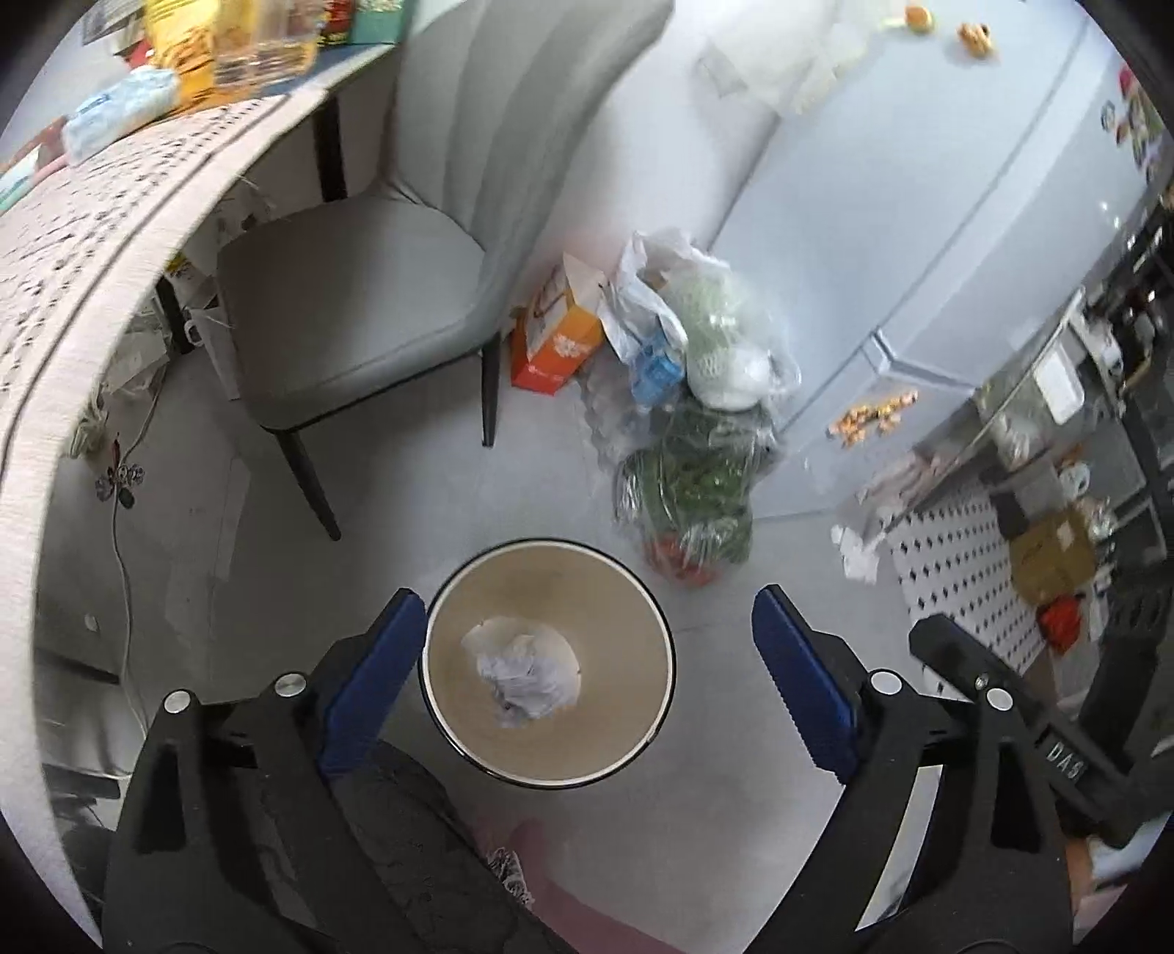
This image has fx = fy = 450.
Question: depth from camera for the grey chair
(A) 754 mm (B) 484 mm
Answer: (B) 484 mm

Question: Measure longest side of the orange carton.
(A) 161 mm (B) 326 mm (C) 79 mm (D) 39 mm
Answer: (B) 326 mm

Question: Of the two, the round waste bin and the orange carton, which is closest to the camera?
(A) the orange carton (B) the round waste bin
Answer: (B) the round waste bin

